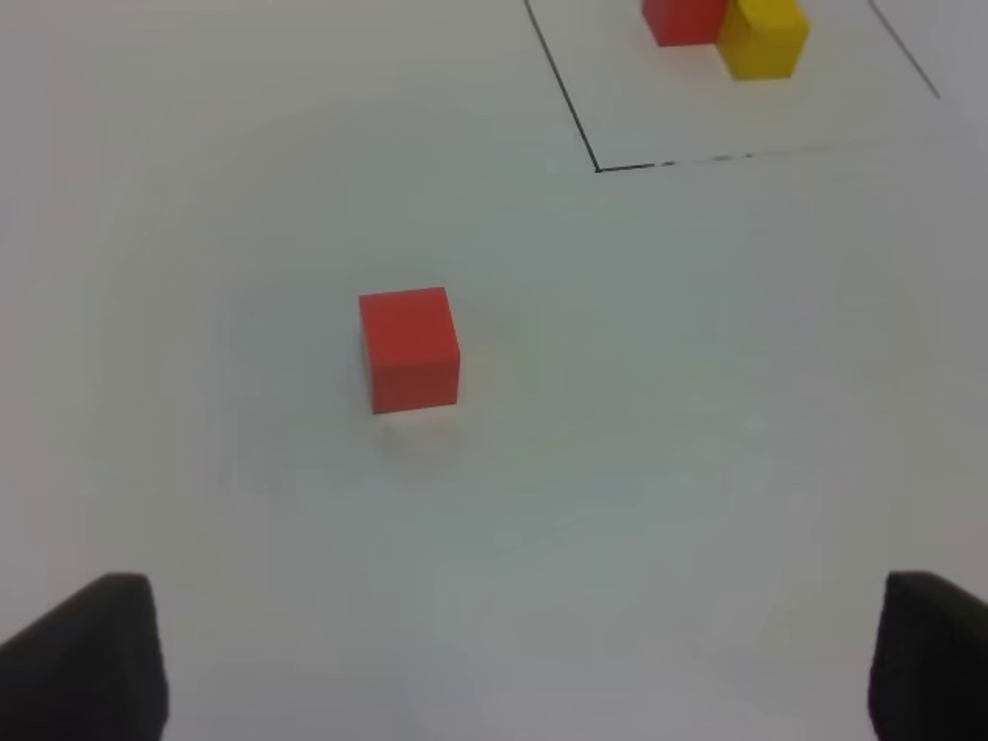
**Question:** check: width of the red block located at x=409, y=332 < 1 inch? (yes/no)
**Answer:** No.

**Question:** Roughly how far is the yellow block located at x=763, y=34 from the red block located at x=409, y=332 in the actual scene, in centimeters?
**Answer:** Roughly 32.2 centimeters.

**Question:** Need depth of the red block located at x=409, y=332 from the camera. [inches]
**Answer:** Roughly 16.2 inches.

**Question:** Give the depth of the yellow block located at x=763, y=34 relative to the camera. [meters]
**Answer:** Roughly 0.578 meters.

